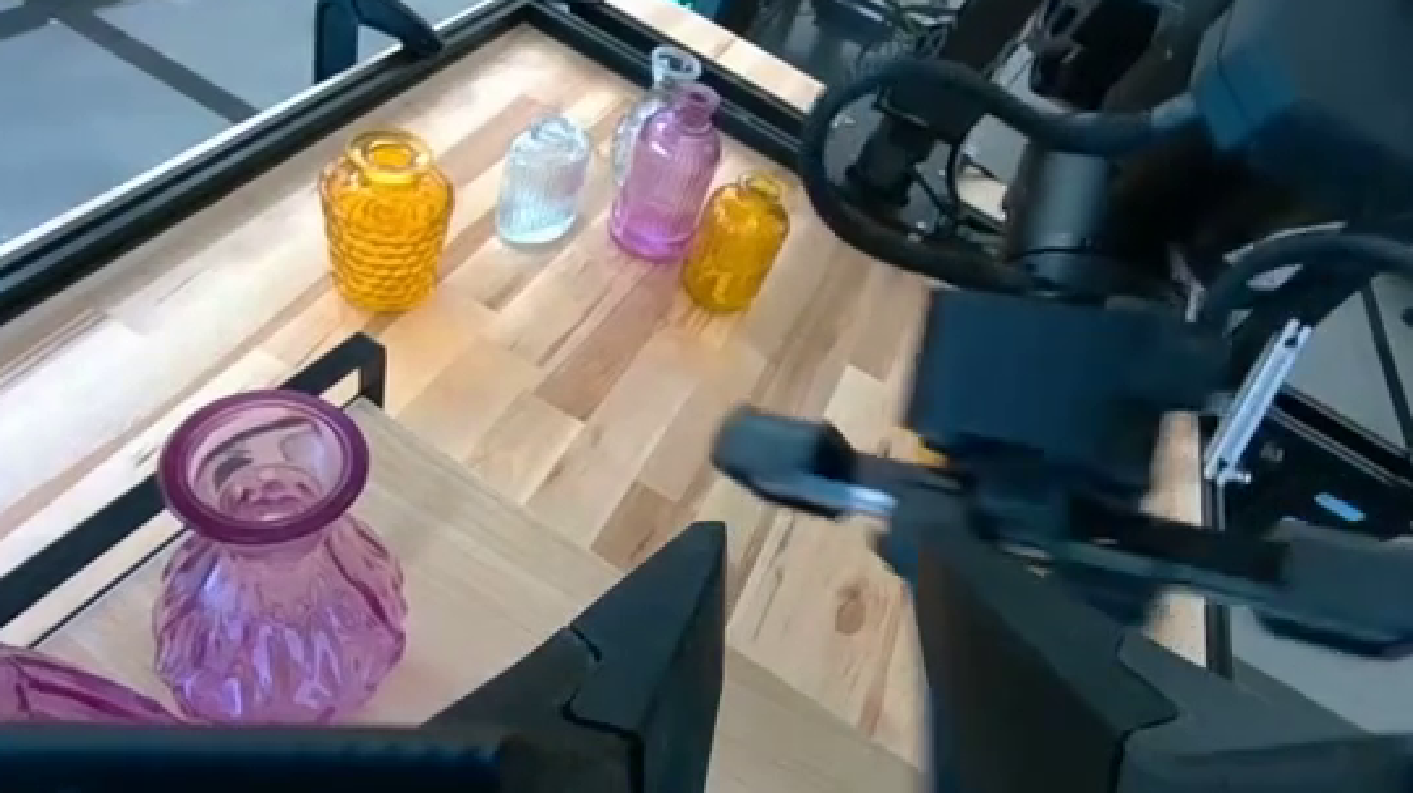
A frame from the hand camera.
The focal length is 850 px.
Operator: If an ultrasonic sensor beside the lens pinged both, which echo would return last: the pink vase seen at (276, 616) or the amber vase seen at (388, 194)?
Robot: the amber vase
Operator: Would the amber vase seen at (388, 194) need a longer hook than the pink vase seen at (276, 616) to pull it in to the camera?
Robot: yes
